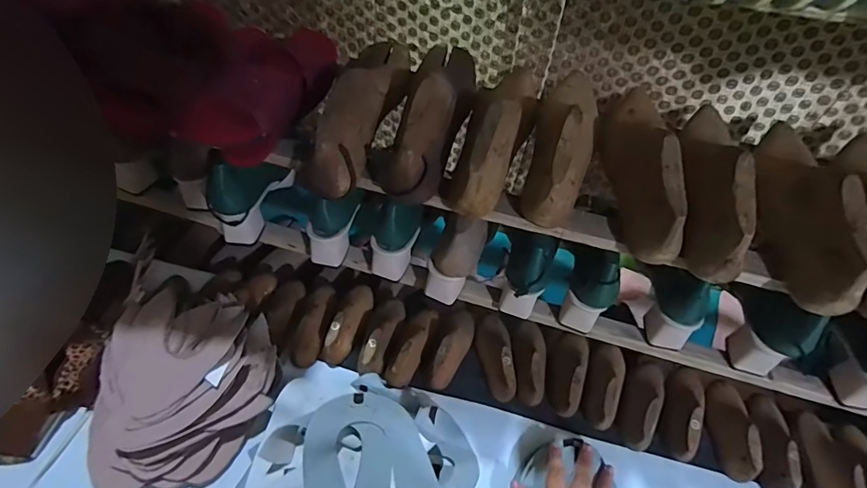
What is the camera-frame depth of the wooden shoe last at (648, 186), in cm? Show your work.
Edges: (624, 95), (670, 262)
Real size across the line of sight ≈ 18.7 cm
Size in pixels = √((670 − 624)² + (262 − 95)²) = 173 px
Focal length ≈ 460 px
Distance = focal length × real size ÷ size in pixels = 460 × 18.7 ÷ 173 = 49.7 cm
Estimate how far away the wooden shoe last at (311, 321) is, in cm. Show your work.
Edges: (322, 284), (300, 368)
Real size across the line of sight ≈ 13.3 cm
Size in pixels = √((322 − 300)² + (368 − 284)²) = 87 px
Distance = focal length × real size ÷ size in pixels = 460 × 13.3 ÷ 87 = 70.3 cm
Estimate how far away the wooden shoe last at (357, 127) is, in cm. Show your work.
Edges: (395, 42), (314, 192)
Real size across the line of sight ≈ 20.2 cm
Size in pixels = √((395 − 314)² + (192 − 42)²) = 170 px
Distance = focal length × real size ÷ size in pixels = 460 × 20.2 ÷ 170 = 54.7 cm
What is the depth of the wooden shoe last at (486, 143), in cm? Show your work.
Edges: (518, 67), (471, 217)
Real size across the line of sight ≈ 17.4 cm
Size in pixels = √((518 − 471)² + (217 − 67)²) = 157 px
Distance = focal length × real size ÷ size in pixels = 460 × 17.4 ÷ 157 = 51.0 cm
